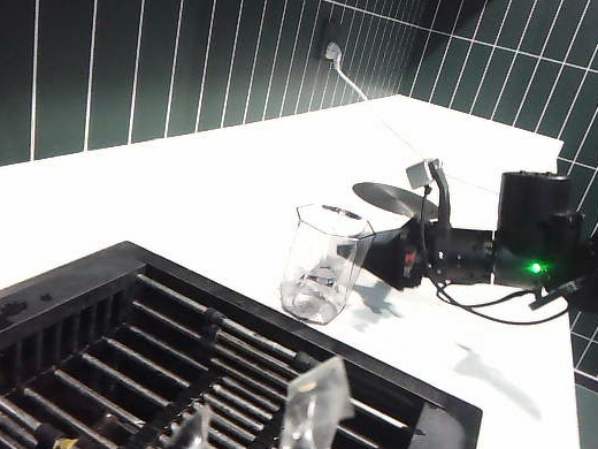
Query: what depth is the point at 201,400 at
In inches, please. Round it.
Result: Approx. 19 in
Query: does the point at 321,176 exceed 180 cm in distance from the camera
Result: No
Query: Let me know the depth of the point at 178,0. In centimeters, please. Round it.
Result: Approx. 70 cm
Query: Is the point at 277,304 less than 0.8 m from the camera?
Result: Yes
